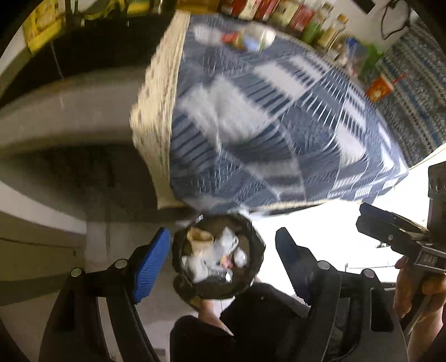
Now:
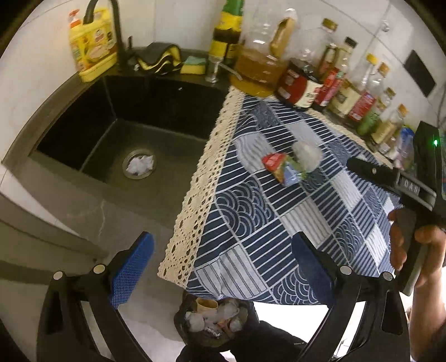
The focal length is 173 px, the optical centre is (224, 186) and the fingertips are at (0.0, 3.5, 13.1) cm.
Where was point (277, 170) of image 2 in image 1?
[236, 41]
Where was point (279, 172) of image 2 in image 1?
[238, 42]
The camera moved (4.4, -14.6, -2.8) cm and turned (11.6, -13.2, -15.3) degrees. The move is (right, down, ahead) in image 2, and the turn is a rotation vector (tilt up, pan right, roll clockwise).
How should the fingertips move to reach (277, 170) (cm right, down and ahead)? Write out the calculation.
Same point in image 1: (236, 41)
Lens distortion: too large to triangulate
Depth ≈ 25.7 cm
Right of the camera ≈ 8.2 cm
Down from the camera ≈ -2.5 cm
Offset = (right, down, depth) − fingertips = (8.2, -2.5, 25.7) − (0.0, 3.5, 13.1) = (8.2, -6.0, 12.6) cm
Is that point where the fingertips would close? no
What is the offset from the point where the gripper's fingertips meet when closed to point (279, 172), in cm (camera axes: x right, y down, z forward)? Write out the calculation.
Same point in image 1: (238, 42)
Lens distortion: too large to triangulate
Depth ≈ 25.6 cm
Right of the camera ≈ 8.5 cm
Down from the camera ≈ -2.2 cm
Offset = (right, down, depth) − fingertips = (8.5, -2.2, 25.6) − (0.0, 3.5, 13.1) = (8.5, -5.7, 12.5) cm
Is that point where the fingertips would close? no
